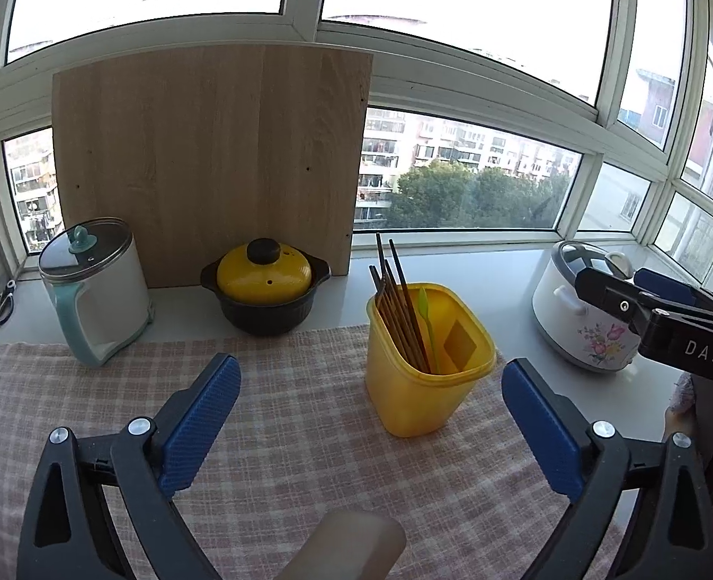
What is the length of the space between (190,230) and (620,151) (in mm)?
1214

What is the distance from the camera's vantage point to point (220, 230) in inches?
20.13

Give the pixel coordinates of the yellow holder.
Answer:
(422, 362)

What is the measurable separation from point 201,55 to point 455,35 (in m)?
0.500

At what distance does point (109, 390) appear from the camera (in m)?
0.341

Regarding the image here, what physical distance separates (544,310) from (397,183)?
0.409 metres

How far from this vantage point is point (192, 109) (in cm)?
39.0

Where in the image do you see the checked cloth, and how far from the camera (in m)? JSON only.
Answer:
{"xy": [286, 441], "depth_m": 0.352}

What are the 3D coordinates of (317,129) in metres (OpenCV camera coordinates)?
(-0.064, -0.252, 0.471)

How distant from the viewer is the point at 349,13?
43.5cm

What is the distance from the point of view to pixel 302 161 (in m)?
0.493

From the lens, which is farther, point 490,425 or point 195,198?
point 195,198

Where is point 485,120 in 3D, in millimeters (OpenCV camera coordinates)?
(276, -361, 593)

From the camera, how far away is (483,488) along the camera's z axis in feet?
1.044

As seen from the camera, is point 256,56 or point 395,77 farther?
point 395,77

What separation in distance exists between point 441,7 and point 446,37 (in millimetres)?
72

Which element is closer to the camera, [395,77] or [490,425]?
[490,425]

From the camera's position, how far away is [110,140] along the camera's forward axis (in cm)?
36.4

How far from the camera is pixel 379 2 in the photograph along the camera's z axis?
0.432 metres

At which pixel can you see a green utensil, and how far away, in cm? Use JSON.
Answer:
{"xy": [427, 327], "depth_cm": 39.8}
